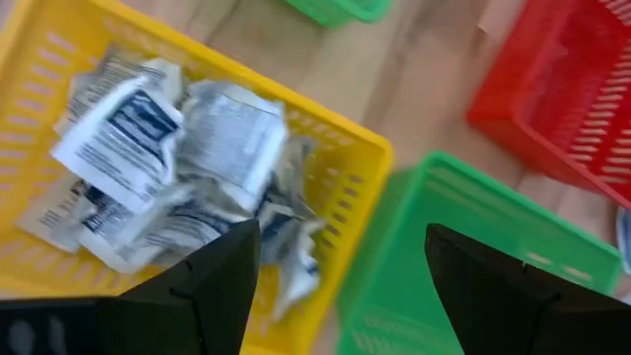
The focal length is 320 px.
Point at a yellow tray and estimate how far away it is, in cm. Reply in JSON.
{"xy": [60, 33], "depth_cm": 12.9}
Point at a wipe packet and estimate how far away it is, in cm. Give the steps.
Position in the image: (114, 149)
Edge pixels: (93, 186), (170, 103)
Size in pixels = sqrt((170 - 93)^2 + (186 - 103)^2) = 113 px
Actual size ≈ 4.4 cm
Depth = focal length * actual size / size in pixels = 320 * 4.4 / 113 = 12.5 cm
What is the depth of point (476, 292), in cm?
7.8
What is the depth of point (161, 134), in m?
0.128
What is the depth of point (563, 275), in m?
0.212
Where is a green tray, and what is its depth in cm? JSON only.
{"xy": [441, 192], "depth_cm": 21.9}
